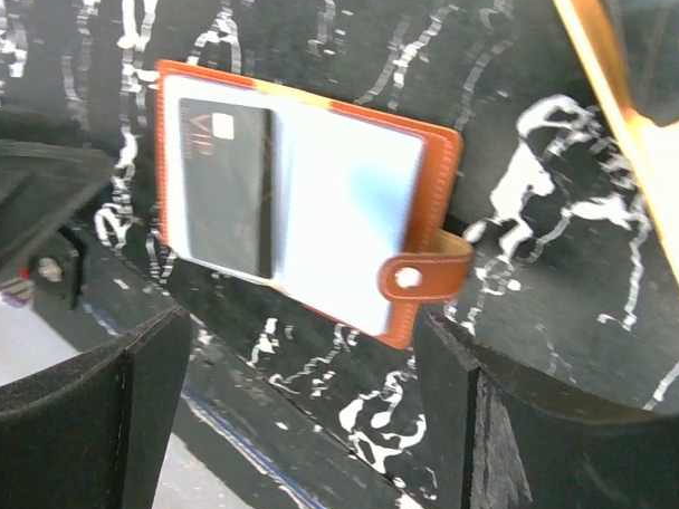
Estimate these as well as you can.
<question>Camera distance of the surface at (188, 183)? Roughly is fine.</question>
<answer>Roughly 25 cm from the viewpoint.</answer>
<question>Camera distance of the surface at (255, 500)? Roughly is fine.</question>
<answer>Roughly 35 cm from the viewpoint.</answer>
<question>Camera distance of the surface at (499, 346)? Roughly is fine.</question>
<answer>Roughly 21 cm from the viewpoint.</answer>
<question>Camera distance of the surface at (573, 260)? Roughly is fine.</question>
<answer>Roughly 19 cm from the viewpoint.</answer>
<question>Camera distance of the surface at (422, 165)? Roughly is fine.</question>
<answer>Roughly 19 cm from the viewpoint.</answer>
<question>Camera distance of the surface at (276, 13)? Roughly is fine.</question>
<answer>Roughly 21 cm from the viewpoint.</answer>
<question>How far off is the surface at (474, 251) from whoever took this picture? Roughly is fine.</question>
<answer>Estimated at 20 cm.</answer>
